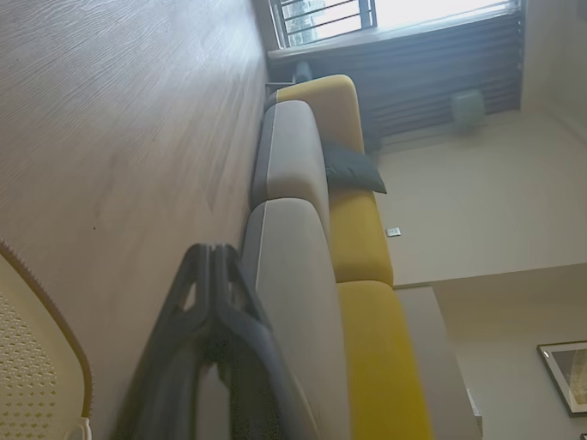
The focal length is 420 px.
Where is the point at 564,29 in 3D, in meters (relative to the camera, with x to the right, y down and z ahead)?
(2.075, -1.477, 3.497)

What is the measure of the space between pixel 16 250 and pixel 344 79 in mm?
2756

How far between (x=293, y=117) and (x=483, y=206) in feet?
4.801

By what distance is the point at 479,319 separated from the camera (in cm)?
279.4

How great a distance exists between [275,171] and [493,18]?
2.508 m

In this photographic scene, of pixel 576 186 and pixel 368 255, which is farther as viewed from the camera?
pixel 576 186

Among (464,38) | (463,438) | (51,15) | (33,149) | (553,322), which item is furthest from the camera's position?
(464,38)

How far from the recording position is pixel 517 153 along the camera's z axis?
3523 millimetres

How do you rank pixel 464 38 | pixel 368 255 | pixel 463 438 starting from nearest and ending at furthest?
1. pixel 463 438
2. pixel 368 255
3. pixel 464 38

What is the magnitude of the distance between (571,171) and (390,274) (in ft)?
5.766

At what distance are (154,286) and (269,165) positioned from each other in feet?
4.333

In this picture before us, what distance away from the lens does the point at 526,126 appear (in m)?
3.810

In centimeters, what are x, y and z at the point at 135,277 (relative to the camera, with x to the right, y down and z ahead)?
(-36.6, 13.5, 93.5)

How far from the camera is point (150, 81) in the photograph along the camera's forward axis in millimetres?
1180

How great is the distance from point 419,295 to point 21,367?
236.7 centimetres

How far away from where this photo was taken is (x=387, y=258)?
8.063 ft

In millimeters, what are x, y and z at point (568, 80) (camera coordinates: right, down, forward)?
(2147, -1107, 3599)

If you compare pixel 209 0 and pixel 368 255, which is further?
pixel 368 255

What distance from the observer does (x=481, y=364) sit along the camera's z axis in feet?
8.420

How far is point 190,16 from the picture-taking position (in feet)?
5.509

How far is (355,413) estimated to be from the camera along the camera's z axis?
1.710 meters

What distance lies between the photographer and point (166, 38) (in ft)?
4.470

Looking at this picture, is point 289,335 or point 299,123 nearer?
point 289,335
